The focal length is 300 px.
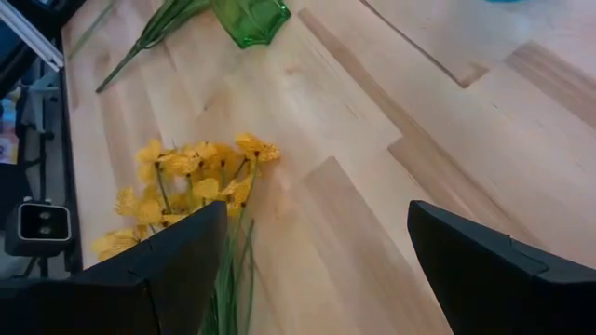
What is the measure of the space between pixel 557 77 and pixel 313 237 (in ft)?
0.55

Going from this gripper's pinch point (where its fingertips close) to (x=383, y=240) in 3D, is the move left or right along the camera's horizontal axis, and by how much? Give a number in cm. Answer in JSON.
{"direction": "right", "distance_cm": 4.2}

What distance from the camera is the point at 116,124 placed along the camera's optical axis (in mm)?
361

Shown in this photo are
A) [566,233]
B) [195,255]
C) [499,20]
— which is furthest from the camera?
[499,20]

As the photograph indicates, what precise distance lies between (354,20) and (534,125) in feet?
0.48

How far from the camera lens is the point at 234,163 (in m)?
0.23

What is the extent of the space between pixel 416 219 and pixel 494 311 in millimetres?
38

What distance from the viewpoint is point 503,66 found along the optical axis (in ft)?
0.58

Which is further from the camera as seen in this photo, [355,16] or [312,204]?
[355,16]

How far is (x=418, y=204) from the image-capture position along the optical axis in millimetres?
104

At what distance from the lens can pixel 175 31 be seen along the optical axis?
1.177 feet

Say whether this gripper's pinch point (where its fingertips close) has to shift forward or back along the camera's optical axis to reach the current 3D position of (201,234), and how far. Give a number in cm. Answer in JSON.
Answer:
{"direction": "back", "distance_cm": 3.0}

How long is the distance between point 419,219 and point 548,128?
0.377 ft

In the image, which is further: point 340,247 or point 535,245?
point 340,247

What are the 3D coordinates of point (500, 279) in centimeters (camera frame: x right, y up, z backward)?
(4.6, -2.6, -6.7)

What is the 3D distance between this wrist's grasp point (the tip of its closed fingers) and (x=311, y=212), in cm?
10.1

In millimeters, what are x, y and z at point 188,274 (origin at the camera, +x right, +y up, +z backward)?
(-26, -27, -73)

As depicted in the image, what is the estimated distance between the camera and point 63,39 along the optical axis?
53.0 centimetres

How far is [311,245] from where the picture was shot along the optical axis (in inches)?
7.97

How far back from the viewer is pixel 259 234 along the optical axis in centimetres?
22.4

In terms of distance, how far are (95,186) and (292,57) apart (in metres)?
0.27

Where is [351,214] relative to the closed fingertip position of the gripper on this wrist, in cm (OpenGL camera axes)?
(2.5, -1.4, -8.6)

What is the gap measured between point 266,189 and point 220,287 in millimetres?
78

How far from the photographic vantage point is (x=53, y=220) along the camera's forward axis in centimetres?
31.6

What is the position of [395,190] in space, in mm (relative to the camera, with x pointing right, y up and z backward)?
(61, -16, -187)

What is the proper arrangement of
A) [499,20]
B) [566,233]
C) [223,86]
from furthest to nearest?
[223,86], [499,20], [566,233]

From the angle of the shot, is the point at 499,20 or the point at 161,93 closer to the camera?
the point at 499,20
